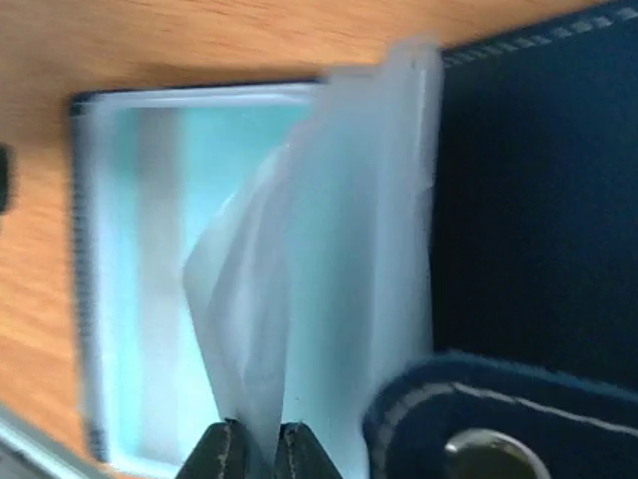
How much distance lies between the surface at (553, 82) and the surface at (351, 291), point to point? Approximately 56 millimeters.
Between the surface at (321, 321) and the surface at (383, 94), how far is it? Approximately 50 millimeters.
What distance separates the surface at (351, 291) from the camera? Approximately 126 millimeters.
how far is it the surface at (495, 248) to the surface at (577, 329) Approximately 21 millimeters.
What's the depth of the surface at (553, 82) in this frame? Approximately 115 millimeters.
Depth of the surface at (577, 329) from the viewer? Approximately 116 millimeters.
